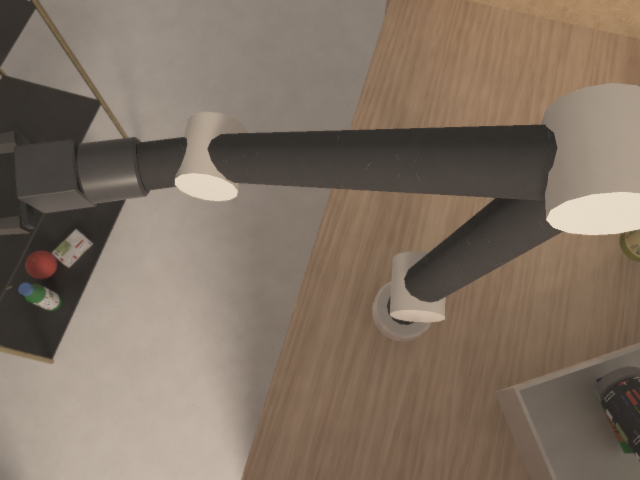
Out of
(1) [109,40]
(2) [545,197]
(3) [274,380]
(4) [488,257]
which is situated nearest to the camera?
(2) [545,197]

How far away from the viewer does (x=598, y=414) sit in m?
0.710

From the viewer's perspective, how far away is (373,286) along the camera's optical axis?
77.3 cm

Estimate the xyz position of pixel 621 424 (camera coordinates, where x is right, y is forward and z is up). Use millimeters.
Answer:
(351, 613, -215)

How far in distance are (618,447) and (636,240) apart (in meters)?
0.286

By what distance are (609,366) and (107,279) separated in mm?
1249

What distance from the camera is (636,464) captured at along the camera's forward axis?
68.9 cm

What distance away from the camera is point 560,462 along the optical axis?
27.15 inches

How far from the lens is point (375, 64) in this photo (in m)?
0.906

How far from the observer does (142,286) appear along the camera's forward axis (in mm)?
1473

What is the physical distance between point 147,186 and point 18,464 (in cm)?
115.5

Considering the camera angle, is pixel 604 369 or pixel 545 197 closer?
pixel 545 197

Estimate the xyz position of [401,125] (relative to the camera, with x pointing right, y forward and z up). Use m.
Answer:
(0.134, 0.865, 0.188)

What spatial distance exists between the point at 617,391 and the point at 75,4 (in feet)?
6.398

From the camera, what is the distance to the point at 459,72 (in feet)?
2.954

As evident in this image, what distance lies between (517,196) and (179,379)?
1.220m

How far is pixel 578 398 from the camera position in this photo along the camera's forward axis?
0.717 m

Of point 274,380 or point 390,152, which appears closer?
point 390,152

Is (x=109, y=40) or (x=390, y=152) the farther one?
(x=109, y=40)

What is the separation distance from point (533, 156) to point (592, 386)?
530 millimetres

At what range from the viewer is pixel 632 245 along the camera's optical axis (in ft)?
2.513

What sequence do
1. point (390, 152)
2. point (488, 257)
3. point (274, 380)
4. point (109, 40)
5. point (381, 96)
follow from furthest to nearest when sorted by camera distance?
1. point (109, 40)
2. point (381, 96)
3. point (274, 380)
4. point (488, 257)
5. point (390, 152)

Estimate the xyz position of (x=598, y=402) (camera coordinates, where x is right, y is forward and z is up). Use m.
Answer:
(0.378, 0.715, -0.220)
